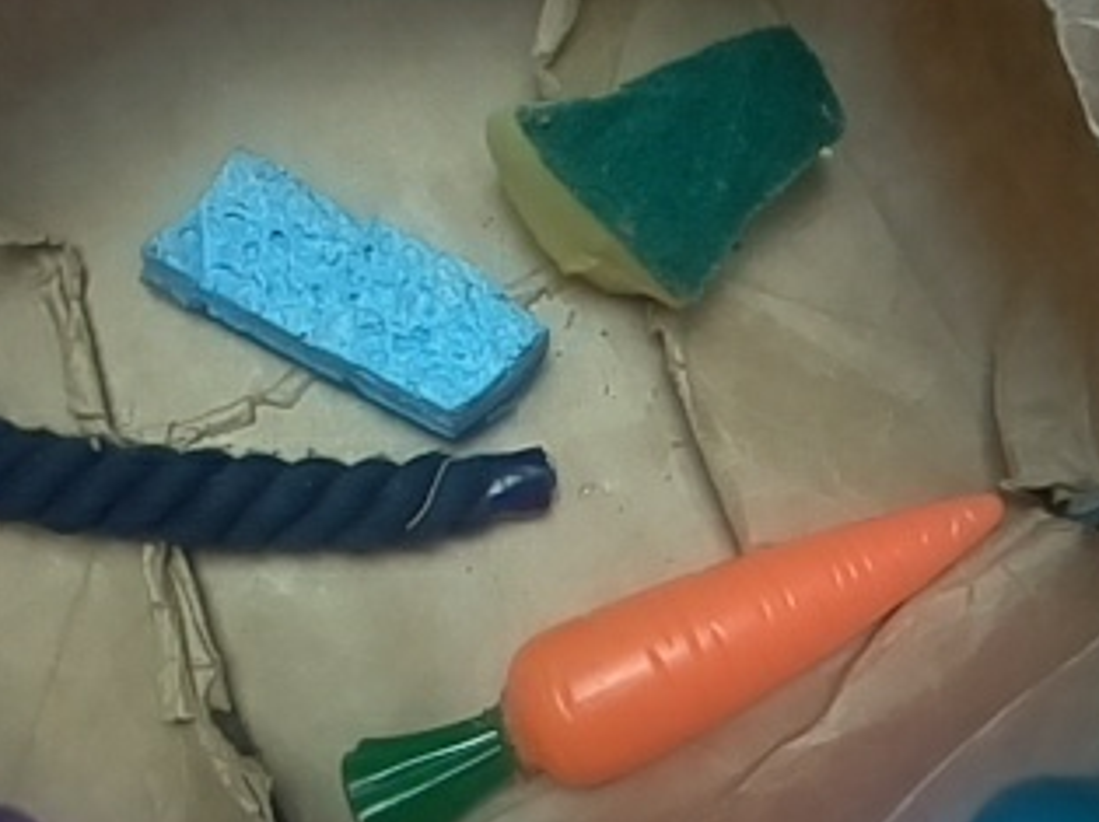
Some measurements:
### left or right: which way does the blue sponge near (348,285) go to reach the green sponge near (684,152)?
right

### Would the carrot have to shift to the right or to the left to be centred horizontally in the shot?
left

### The green sponge near (684,152) narrower than 1.5cm? (yes/no)
no

### is the green sponge near (684,152) down or up from the carrot in the frame
up

